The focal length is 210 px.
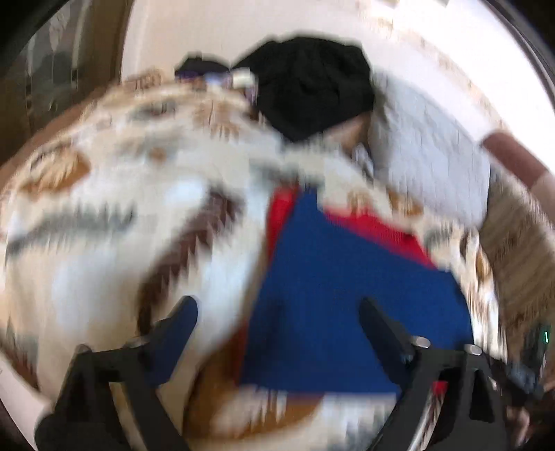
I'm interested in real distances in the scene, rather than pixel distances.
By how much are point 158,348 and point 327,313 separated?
16.0cm

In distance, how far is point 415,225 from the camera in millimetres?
433

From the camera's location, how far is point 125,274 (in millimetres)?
158

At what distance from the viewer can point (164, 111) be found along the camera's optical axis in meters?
0.367

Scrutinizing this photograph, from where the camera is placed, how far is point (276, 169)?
0.354m

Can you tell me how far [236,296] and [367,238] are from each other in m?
0.199

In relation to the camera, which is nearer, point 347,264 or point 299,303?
point 299,303

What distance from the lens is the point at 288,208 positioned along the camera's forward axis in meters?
0.265

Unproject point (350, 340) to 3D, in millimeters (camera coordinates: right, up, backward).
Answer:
(72, -100, -184)

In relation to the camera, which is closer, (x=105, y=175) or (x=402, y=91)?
(x=105, y=175)

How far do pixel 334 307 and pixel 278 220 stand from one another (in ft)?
0.401

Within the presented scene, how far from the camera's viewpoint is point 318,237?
0.238 meters

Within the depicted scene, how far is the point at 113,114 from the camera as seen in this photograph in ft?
1.025

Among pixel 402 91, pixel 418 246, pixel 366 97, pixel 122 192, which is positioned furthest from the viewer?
pixel 366 97

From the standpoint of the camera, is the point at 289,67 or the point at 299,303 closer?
the point at 299,303

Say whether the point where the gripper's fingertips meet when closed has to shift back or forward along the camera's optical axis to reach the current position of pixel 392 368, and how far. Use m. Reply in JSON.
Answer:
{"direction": "back", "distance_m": 0.065}

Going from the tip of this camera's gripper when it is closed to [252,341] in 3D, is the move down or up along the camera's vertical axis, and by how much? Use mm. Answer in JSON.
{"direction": "down", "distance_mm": 48}

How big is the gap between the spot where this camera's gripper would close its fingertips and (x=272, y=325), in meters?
0.054

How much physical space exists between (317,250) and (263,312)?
91 mm

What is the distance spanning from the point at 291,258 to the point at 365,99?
56.1 cm

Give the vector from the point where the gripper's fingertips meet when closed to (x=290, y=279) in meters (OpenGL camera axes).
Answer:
(0.012, -0.002, -0.063)

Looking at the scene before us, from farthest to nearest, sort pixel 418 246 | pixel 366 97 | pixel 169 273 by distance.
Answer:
pixel 366 97 → pixel 418 246 → pixel 169 273

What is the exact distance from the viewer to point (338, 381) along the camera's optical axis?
15.9cm

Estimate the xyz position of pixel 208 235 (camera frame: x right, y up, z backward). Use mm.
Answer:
(-72, 3, -218)

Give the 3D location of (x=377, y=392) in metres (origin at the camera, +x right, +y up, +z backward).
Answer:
(0.105, -0.161, -0.162)

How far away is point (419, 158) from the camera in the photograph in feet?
1.412

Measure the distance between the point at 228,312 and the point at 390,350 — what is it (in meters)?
0.143
